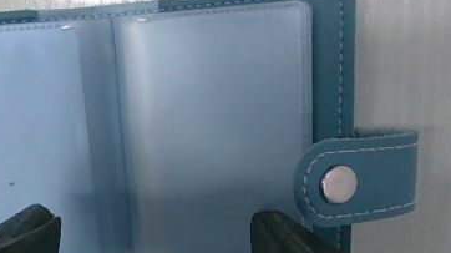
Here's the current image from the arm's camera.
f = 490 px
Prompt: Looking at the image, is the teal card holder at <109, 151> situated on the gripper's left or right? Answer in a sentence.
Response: In the photo, the teal card holder at <109, 151> is found to the left of the gripper.

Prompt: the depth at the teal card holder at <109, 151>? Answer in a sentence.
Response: The z-distance from the camera to the teal card holder at <109, 151> is 16 centimetres.

